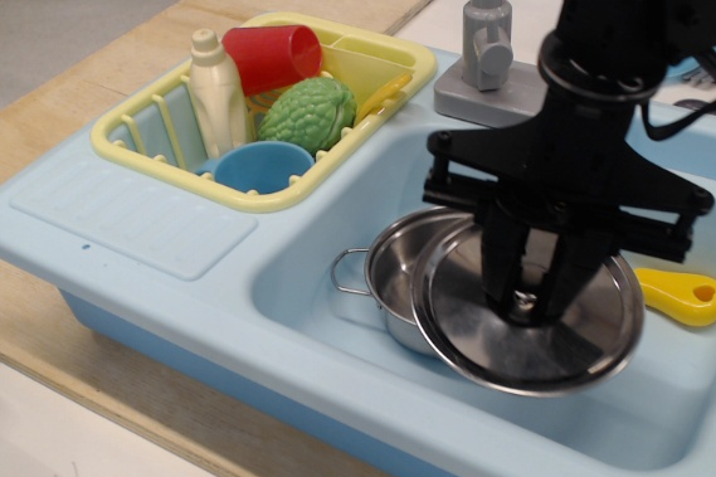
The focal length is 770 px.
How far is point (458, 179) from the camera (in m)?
0.292
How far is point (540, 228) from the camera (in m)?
0.291
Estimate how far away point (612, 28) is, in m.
0.215
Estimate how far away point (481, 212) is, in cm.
29.3
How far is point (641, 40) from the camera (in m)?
0.219
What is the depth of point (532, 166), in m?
0.263
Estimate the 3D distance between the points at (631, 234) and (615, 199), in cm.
2.2
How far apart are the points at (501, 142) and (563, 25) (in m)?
0.055
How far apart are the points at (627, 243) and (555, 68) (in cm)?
8.1
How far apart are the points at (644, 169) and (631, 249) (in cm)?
3.1
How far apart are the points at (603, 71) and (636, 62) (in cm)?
1.0
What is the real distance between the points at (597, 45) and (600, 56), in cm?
0.3
